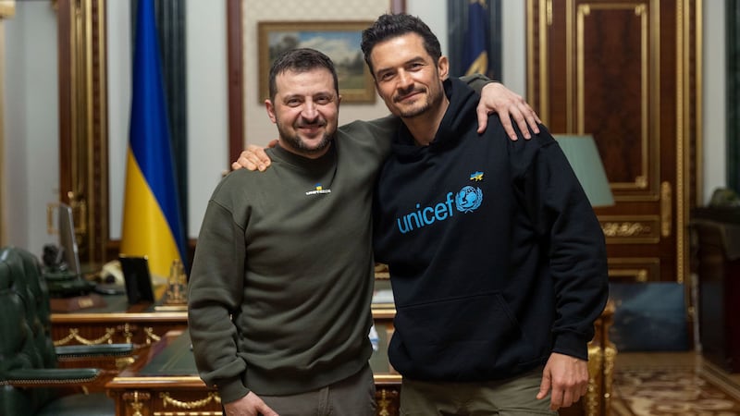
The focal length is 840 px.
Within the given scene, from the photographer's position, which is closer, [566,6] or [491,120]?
[491,120]

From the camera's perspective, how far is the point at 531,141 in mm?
1812

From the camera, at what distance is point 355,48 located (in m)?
5.57

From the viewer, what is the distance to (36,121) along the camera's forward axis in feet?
19.7

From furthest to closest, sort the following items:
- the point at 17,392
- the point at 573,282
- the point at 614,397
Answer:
the point at 614,397 > the point at 17,392 > the point at 573,282

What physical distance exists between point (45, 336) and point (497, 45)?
141 inches

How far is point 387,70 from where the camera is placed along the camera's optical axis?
6.17 feet

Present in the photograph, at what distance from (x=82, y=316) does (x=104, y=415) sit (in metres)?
0.63

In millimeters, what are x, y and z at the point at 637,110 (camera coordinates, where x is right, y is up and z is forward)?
(1829, 666, 5711)

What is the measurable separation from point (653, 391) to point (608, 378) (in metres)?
1.68

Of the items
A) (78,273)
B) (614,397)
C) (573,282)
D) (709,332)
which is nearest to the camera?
(573,282)

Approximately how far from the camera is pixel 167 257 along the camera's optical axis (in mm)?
4617

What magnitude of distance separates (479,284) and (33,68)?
5.09 m

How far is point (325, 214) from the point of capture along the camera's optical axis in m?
1.87

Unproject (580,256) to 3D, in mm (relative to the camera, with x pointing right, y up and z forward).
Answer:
(438, -101, 1740)

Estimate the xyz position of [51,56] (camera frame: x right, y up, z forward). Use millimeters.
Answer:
(-2294, 1089, 6020)

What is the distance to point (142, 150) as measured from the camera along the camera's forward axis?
4816 mm

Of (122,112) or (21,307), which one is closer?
(21,307)

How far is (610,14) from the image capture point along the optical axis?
5.66 m

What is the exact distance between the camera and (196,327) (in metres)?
1.85

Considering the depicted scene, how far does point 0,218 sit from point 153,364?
129 inches

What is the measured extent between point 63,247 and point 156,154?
1198 millimetres
